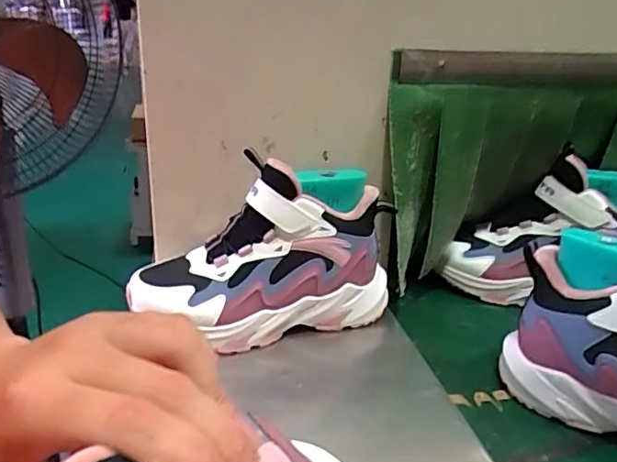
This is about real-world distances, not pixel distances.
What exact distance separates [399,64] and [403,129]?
2.56 inches

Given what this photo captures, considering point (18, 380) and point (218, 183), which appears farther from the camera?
point (218, 183)

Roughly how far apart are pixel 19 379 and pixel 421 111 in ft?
1.38

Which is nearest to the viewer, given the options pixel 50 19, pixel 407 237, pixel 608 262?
pixel 608 262

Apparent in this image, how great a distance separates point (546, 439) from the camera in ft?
1.43

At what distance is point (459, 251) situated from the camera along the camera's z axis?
635 millimetres

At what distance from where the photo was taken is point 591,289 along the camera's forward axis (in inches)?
17.00

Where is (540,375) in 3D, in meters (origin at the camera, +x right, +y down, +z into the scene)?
(0.187, 0.117, 0.463)

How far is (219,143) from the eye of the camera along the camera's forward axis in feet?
1.65

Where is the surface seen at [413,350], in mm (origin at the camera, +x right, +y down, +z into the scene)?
(92, 105, 497)

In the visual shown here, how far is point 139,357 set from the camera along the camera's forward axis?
205 millimetres

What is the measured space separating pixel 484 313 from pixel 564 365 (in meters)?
0.17

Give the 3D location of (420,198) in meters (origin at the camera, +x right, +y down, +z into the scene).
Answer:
(0.114, -0.033, 0.574)

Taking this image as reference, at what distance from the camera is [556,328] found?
0.45 m

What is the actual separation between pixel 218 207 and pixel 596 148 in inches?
15.85

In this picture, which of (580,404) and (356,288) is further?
(356,288)

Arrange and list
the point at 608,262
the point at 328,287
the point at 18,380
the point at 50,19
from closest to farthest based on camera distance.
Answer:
1. the point at 18,380
2. the point at 608,262
3. the point at 328,287
4. the point at 50,19

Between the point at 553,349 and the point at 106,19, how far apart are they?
2.351ft

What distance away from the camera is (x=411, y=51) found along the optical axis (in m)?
0.51

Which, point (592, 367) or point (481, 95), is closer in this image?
point (592, 367)

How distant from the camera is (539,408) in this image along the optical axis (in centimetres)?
46.5

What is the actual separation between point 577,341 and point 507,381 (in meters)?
0.08

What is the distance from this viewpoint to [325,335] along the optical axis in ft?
1.68
